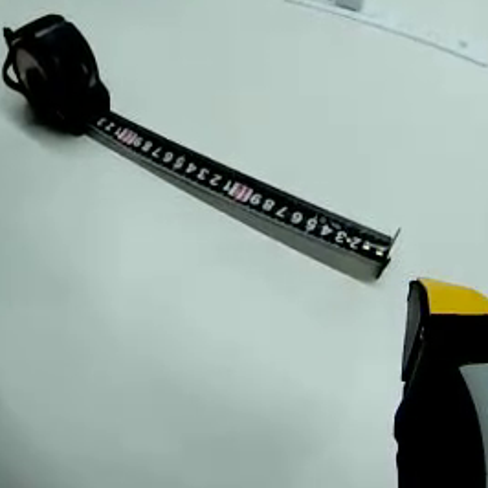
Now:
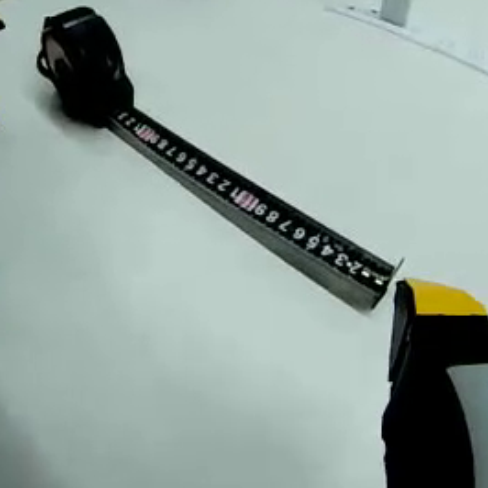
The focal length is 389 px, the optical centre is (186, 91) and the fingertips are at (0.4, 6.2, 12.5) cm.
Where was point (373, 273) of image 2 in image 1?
[373, 246]
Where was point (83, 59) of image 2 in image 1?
[57, 68]
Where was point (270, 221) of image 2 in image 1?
[267, 209]
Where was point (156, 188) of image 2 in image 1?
[143, 188]
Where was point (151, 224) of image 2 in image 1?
[138, 225]
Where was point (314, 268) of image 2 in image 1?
[316, 249]
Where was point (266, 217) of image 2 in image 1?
[263, 206]
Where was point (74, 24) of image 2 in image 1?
[45, 33]
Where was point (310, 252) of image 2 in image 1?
[310, 233]
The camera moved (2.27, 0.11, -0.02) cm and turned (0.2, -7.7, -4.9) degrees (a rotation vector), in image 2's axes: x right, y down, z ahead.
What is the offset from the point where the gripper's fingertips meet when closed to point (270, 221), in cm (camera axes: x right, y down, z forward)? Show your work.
Match in image 1: (267, 209)
Lens distortion: small
With the camera's turn undone = (267, 209) rotated by (-0.2, 7.7, 4.9) degrees = (312, 224)
Disparity in x = 312 - 270 = 42 px
Pixels from centre = 312 - 186 = 126 px
Depth = (focal length * move right - pixels from centre * move ahead) / disparity = (389 * 2.27 - 126 * (-0.02)) / 42 = (883.03 - (-2.52)) / 42 = 885.55 / 42 = 21.1 cm
Right of the camera: about 4.8 cm
Down from the camera: about 7.4 cm
Offset = (right, down, depth) - fingertips = (4.8, 7.4, 21.1) - (0.4, 6.2, 12.5) = (4.4, 1.2, 8.6) cm
Would the fingertips close on that exact spot? no
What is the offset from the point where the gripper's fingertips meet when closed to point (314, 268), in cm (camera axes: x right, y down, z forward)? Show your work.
Match in image 1: (316, 249)
Lens distortion: large, but it mostly cancels out here
With the camera's turn undone = (316, 249) rotated by (-0.2, 7.7, 4.9) degrees = (362, 273)
Disparity in x = 362 - 314 = 48 px
Pixels from centre = 362 - 186 = 176 px
Depth = (focal length * move right - pixels from centre * move ahead) / disparity = (389 * 2.27 - 176 * (-0.02)) / 48 = (883.03 - (-3.52)) / 48 = 886.55 / 48 = 18.5 cm
Right of the camera: about 6.9 cm
Down from the camera: about 9.5 cm
Offset = (right, down, depth) - fingertips = (6.9, 9.5, 18.5) - (0.4, 6.2, 12.5) = (6.5, 3.3, 6.0) cm
Would the fingertips close on that exact spot? no
